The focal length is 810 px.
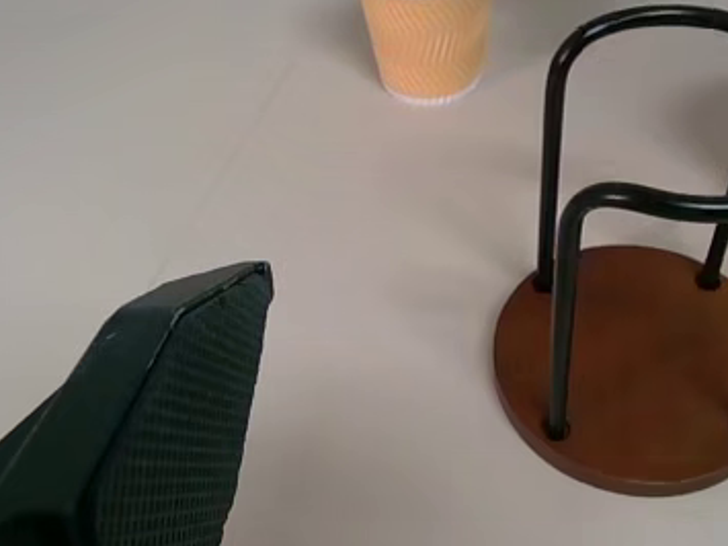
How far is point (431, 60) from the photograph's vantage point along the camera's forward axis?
1.276ft

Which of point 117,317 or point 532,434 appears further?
point 532,434

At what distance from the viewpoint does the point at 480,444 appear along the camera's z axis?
280 mm

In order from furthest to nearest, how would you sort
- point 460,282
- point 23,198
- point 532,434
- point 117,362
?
point 23,198, point 460,282, point 532,434, point 117,362

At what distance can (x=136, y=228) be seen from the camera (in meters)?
0.37

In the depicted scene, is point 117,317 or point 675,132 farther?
point 675,132

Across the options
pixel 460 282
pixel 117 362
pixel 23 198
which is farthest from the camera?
pixel 23 198

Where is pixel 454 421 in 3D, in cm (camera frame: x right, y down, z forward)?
(3.2, 5.2, 28.7)

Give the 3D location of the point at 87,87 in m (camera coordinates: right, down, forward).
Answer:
(-0.148, -0.101, 0.450)

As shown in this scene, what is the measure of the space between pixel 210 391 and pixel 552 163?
0.20m

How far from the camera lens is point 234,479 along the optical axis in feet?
0.31

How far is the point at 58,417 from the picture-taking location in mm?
69

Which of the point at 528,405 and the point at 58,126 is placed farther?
the point at 58,126

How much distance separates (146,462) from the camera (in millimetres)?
71

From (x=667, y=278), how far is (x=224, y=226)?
19.0 centimetres

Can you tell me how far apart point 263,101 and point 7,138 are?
0.13 meters

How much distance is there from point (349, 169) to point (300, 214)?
0.03 meters

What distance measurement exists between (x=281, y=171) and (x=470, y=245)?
0.10 metres

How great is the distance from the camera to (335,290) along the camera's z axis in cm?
33.2

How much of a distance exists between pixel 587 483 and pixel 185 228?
0.20m

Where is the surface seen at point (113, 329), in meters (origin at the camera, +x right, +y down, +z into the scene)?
(-0.023, 0.005, 0.079)

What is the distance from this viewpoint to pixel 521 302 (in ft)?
1.01

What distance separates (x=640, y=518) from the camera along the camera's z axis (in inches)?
10.05
